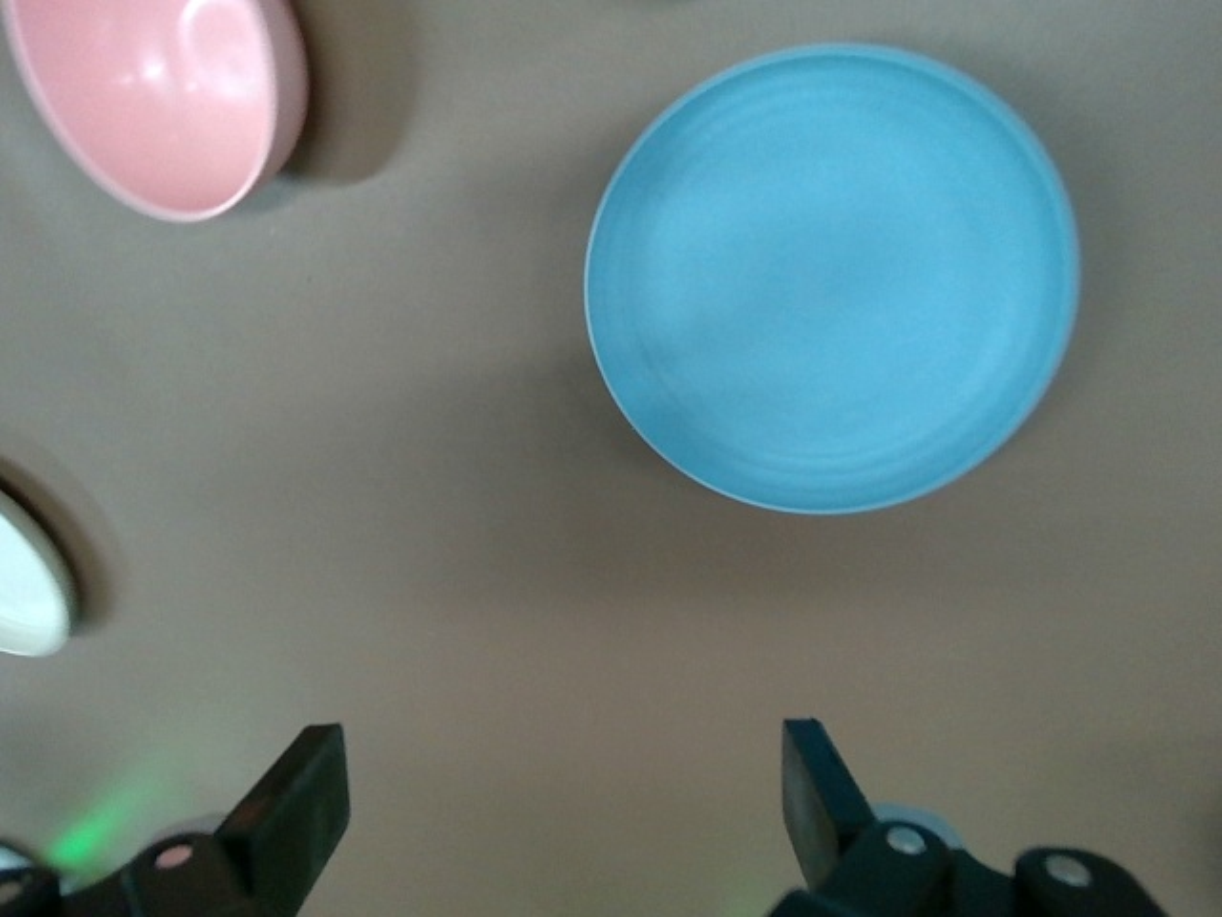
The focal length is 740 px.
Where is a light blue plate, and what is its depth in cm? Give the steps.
Position in the image: (831, 277)
Opposite edges: (585, 279), (1079, 279)
Apparent size = 1079 - 585 = 494 px
Actual size: about 20.9 cm
Depth = focal length * actual size / apparent size = 740 * 20.9 / 494 = 31.3 cm
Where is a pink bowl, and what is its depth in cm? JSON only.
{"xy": [163, 96], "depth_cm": 36.5}
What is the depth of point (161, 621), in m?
0.606
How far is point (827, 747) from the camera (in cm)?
13.3
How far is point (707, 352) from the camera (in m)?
0.361
